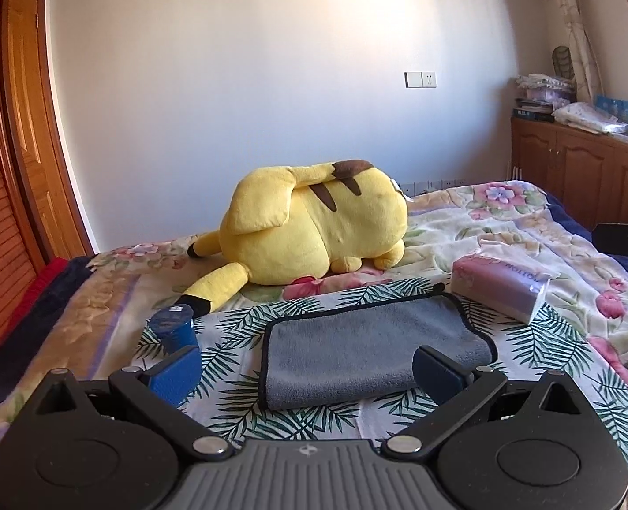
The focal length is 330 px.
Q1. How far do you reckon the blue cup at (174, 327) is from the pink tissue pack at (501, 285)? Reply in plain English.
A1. About 46.4 cm apart.

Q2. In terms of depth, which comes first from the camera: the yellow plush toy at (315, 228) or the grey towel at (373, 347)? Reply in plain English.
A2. It looks like the grey towel is nearer.

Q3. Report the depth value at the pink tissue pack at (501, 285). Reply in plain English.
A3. Looks like 42.6 cm.

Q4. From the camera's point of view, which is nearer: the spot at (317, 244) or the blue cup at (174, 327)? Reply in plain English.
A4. The blue cup at (174, 327) sits closer.

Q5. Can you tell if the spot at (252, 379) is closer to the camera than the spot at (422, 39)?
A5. yes

